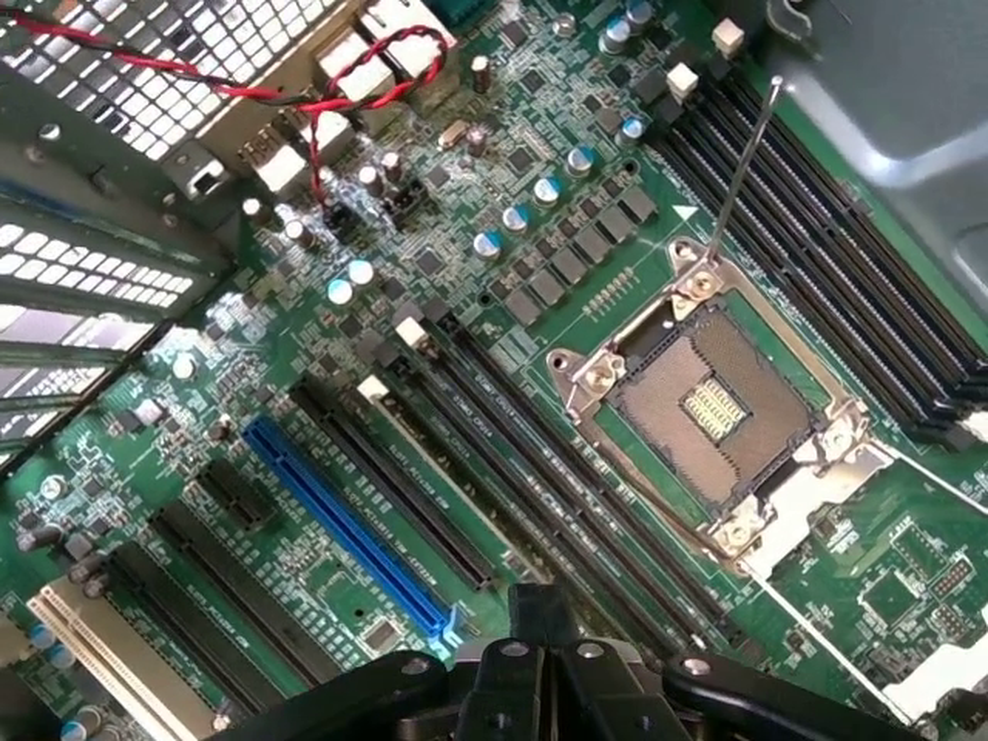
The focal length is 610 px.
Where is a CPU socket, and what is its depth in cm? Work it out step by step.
Pixel: (717, 409)
Edges: (629, 316), (808, 513)
Size in the image = √((808 - 629)² + (513 - 316)²) = 266 px
True size ≈ 8.7 cm
Depth = focal length × true size / size in the image = 610 × 8.7 / 266 = 20.0 cm
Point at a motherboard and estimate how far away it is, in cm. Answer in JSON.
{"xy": [511, 307], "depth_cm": 19.8}
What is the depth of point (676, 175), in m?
0.21
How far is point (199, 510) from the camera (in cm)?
20.2
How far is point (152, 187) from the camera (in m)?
0.17
